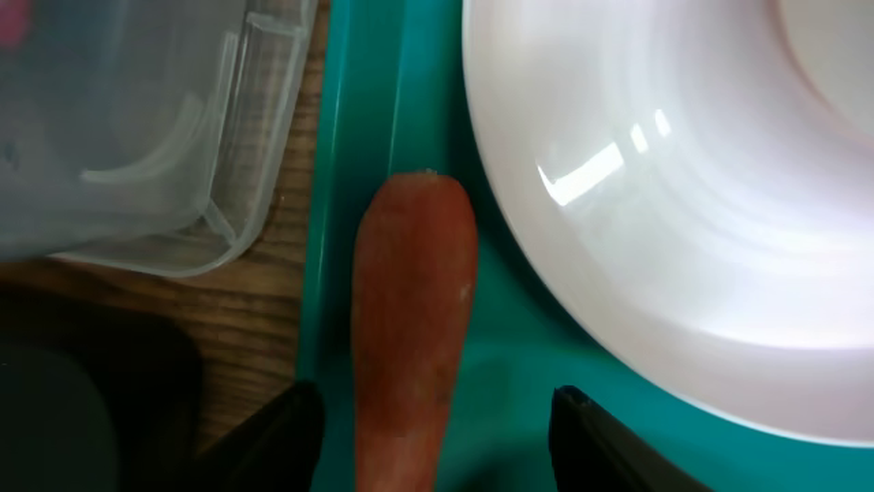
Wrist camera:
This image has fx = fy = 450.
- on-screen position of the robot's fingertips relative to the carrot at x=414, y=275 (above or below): below
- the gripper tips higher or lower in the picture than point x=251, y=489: higher
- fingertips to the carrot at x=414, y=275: left by 0.4 centimetres, up by 2.3 centimetres, forward by 1.5 centimetres
